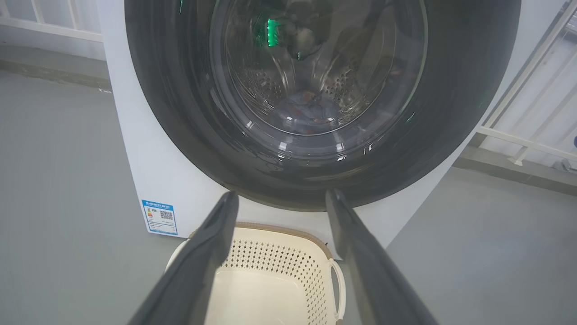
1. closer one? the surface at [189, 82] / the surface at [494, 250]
The surface at [189, 82]
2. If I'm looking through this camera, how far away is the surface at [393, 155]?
34.1 cm
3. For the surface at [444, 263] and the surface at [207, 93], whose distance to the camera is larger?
The surface at [444, 263]
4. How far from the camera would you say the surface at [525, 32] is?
26.6 cm
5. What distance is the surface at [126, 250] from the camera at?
47.5 cm
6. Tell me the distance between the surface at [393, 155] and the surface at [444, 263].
52.7 cm
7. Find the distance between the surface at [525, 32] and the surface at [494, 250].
77.7 cm
